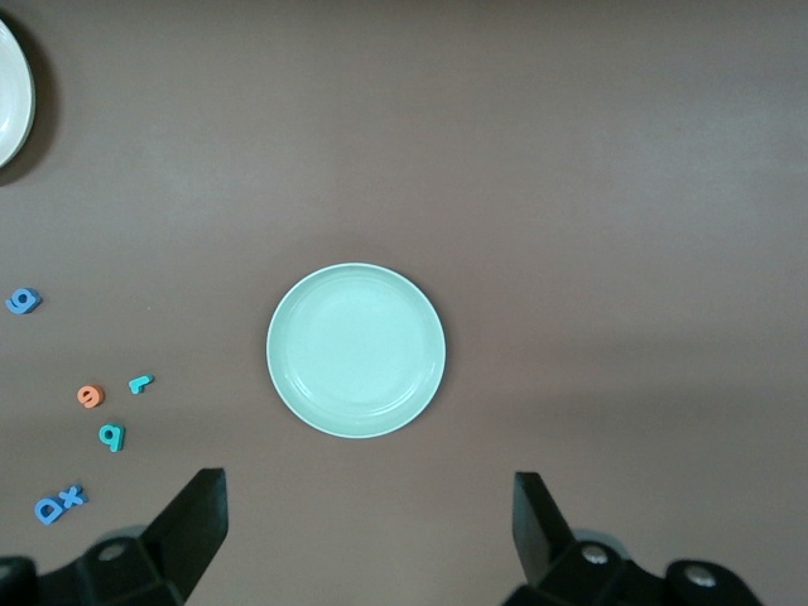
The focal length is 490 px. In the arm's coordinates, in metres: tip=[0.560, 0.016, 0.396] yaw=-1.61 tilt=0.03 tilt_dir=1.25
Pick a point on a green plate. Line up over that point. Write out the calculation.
Green plate: pixel (355, 340)
Spot straight below the gripper: (405, 321)
Gap right in the image ~ -0.057 m
Gap up in the image ~ -0.021 m
Image right, in the arm's axes = (cos(yaw), sin(yaw)) = (cos(-1.61), sin(-1.61)) = (-0.039, -0.999)
Image up, in the arm's axes = (-sin(yaw), cos(yaw)) = (0.999, -0.039)
Move = gap right * image right + gap up * image up = -0.057 * (-0.039, -0.999) + (-0.021) * (0.999, -0.039) = (-0.019, 0.058) m
New position = tip + move = (0.560, 0.016) + (-0.019, 0.058) = (0.541, 0.074) m
Distance to move = sqrt((-0.019)**2 + 0.058**2) = 0.061 m
Already lined up (within 0.02 m)? 0.061 >= 0.02, so no
